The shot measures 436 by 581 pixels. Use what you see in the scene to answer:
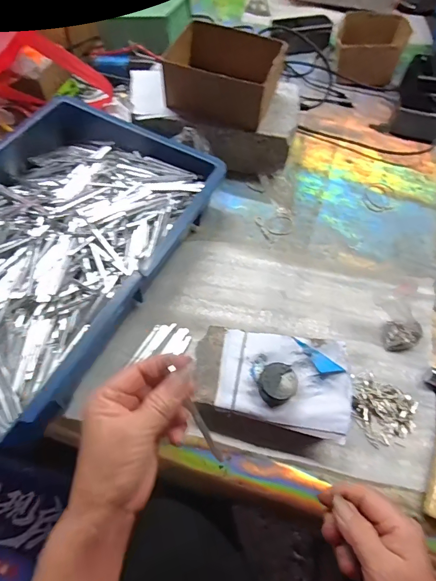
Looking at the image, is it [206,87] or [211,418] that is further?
[206,87]

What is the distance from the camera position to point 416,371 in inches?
17.52

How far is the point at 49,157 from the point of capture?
536 mm

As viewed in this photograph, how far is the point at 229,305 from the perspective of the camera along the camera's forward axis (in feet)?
1.54

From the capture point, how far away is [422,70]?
649mm

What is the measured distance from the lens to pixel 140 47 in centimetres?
65.9

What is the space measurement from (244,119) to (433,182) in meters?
0.34

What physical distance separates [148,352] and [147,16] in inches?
22.13

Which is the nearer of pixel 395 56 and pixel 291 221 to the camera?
pixel 291 221

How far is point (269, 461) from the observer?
39.3 cm

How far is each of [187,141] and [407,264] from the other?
365mm

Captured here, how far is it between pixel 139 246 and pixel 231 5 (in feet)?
2.43

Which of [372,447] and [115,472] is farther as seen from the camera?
[372,447]

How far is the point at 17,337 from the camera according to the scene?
1.315ft

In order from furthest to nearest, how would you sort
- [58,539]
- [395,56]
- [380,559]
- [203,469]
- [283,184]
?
[395,56], [283,184], [203,469], [380,559], [58,539]

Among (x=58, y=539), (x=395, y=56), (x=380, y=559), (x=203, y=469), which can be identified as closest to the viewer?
(x=58, y=539)

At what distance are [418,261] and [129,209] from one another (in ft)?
1.37

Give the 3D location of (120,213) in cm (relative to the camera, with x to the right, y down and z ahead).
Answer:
(-12.7, -10.0, 48.6)

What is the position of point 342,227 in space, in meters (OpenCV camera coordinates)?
(0.186, -0.094, 0.557)

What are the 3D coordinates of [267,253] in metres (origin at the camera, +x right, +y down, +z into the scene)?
(0.069, -0.051, 0.519)

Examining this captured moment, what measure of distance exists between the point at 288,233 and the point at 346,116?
30.7cm

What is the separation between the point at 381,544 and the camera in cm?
27.1

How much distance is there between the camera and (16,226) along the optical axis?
0.45 meters
